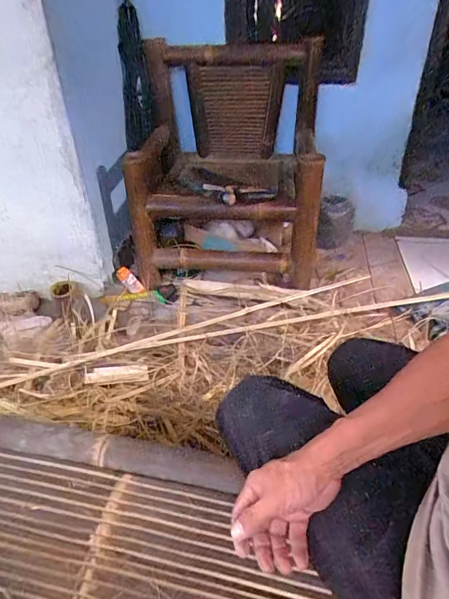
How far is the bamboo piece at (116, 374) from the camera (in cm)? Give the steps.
Endpoints: (83, 377), (148, 373)
Actual size: about 17.3 cm
Size in pixels = sqrt((148 - 83)^2 + (377 - 373)^2) = 65 px
Focal length: about 410 px
Depth = focal length * actual size / size in pixels = 410 * 17.3 / 65 = 109.1 cm
